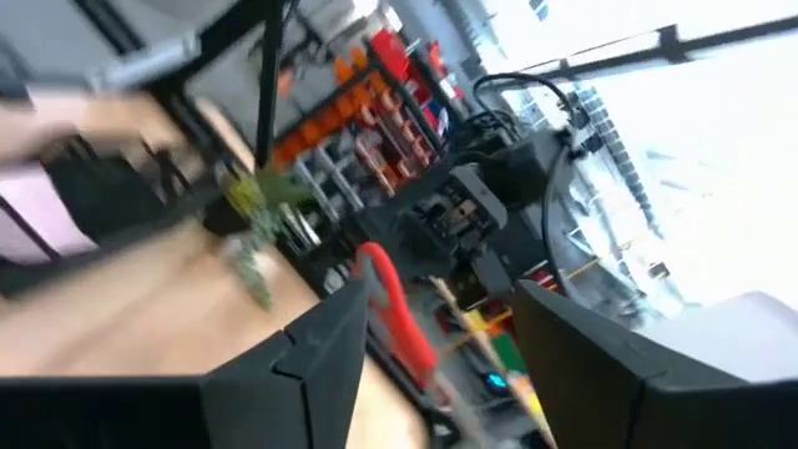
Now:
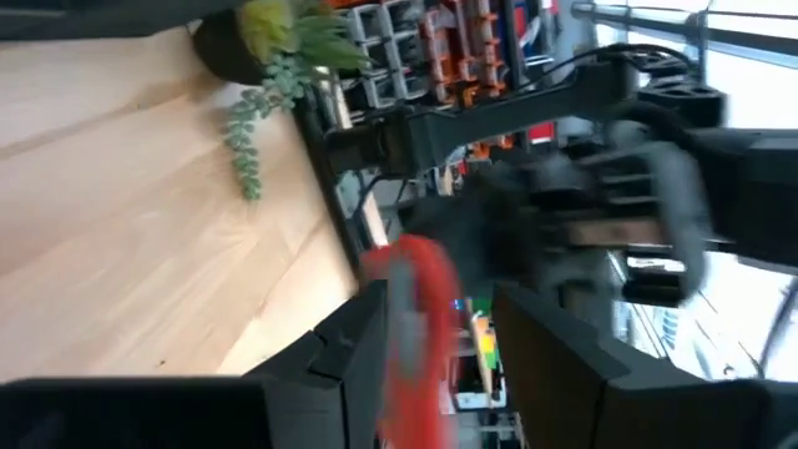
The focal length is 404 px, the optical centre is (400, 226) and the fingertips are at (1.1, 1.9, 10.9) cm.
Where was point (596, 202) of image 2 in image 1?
[450, 204]
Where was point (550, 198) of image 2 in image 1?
[432, 212]
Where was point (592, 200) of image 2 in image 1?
[448, 204]
